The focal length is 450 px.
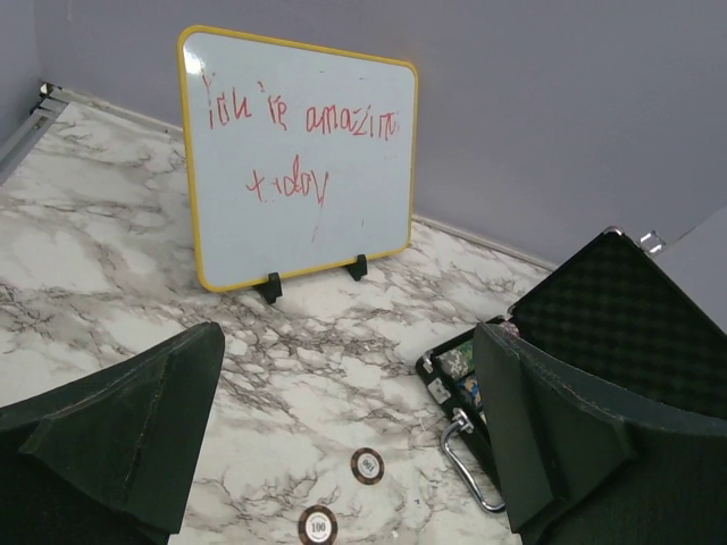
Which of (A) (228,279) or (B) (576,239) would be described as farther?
(B) (576,239)

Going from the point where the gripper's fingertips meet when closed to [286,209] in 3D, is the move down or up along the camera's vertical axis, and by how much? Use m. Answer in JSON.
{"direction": "up", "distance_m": 0.104}

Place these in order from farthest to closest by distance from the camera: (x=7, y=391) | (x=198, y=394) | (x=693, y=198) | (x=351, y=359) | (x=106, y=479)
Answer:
(x=693, y=198) → (x=351, y=359) → (x=7, y=391) → (x=198, y=394) → (x=106, y=479)

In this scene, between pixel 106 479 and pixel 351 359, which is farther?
pixel 351 359

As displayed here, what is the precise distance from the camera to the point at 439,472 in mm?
527

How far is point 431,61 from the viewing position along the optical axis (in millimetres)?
647

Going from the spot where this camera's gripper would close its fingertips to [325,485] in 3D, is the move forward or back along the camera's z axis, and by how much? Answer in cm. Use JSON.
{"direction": "forward", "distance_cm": 30.8}

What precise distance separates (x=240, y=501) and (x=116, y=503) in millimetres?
374

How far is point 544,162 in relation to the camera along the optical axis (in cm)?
78.5

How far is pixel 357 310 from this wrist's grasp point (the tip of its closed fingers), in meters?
0.48

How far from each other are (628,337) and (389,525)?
16.60 inches

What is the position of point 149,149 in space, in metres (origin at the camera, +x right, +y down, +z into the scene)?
(-0.317, -0.187, 0.643)

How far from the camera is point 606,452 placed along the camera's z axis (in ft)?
0.22

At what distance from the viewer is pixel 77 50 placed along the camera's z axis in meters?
0.62

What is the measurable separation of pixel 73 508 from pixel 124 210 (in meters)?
0.56

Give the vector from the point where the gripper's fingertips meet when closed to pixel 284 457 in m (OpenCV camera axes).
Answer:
(-0.079, 0.166, 0.308)

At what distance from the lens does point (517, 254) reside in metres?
0.94

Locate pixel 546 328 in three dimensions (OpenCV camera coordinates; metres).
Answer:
(0.281, 0.079, 0.694)

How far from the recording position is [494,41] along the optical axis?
2.056 ft

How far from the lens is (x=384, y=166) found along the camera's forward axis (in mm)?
647

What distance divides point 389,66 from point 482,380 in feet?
1.87

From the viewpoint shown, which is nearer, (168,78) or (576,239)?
(168,78)

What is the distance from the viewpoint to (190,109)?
0.45m

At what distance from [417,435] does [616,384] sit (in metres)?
0.32

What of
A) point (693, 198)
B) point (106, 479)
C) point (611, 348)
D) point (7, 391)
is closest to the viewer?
point (106, 479)

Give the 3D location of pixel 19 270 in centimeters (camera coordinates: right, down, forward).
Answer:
(-35.7, -0.7, 45.2)

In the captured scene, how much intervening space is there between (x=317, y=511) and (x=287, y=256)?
0.974 feet
